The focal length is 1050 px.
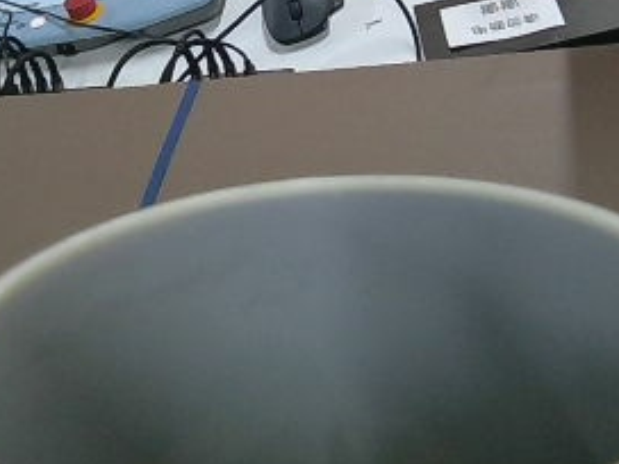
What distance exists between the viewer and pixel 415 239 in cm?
13.1

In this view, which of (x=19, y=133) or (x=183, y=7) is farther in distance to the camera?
(x=183, y=7)

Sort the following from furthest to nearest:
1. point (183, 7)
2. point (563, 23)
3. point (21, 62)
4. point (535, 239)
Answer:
point (183, 7), point (21, 62), point (563, 23), point (535, 239)

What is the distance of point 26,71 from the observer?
0.86m

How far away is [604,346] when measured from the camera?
12.2 cm

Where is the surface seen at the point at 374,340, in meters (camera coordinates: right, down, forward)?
(0.008, 0.014, 0.138)

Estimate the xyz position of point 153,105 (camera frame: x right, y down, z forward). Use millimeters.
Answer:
(-107, -87, 716)

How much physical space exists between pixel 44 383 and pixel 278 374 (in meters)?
0.03

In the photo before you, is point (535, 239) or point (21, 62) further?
point (21, 62)

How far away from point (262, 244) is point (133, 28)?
32.68 inches

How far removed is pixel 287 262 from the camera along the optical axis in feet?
0.44

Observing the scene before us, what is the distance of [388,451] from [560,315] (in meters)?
0.03

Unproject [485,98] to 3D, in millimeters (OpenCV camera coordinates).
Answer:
(107, -81, 636)

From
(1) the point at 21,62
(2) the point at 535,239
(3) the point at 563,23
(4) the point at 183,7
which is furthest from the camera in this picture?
(4) the point at 183,7

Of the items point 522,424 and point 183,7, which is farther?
point 183,7

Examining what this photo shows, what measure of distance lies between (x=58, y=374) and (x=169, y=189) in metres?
0.54

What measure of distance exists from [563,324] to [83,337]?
0.06 meters

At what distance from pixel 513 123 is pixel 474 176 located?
0.05 metres

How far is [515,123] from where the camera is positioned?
0.61 meters

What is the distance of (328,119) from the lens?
66.0 cm

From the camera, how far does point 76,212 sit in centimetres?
66.1

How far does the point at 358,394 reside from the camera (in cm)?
14.1

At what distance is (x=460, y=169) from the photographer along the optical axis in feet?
1.97
